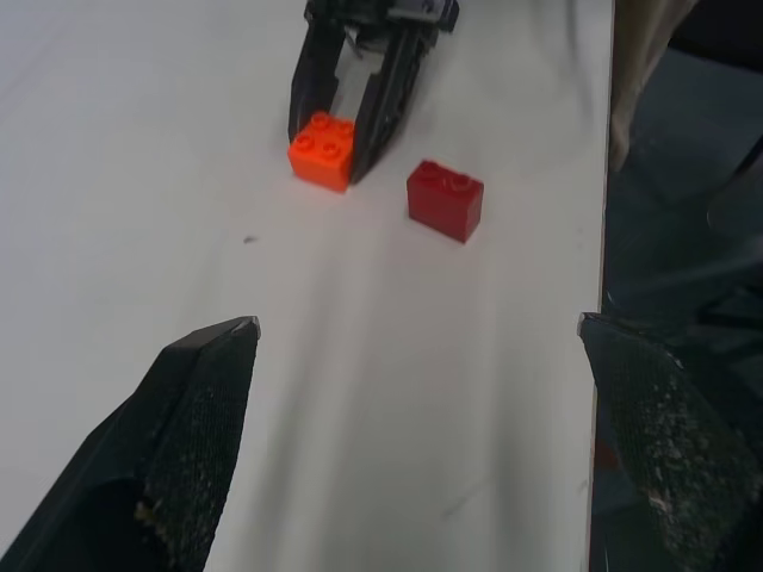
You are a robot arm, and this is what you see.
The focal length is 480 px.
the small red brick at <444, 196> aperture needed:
1.4 inches
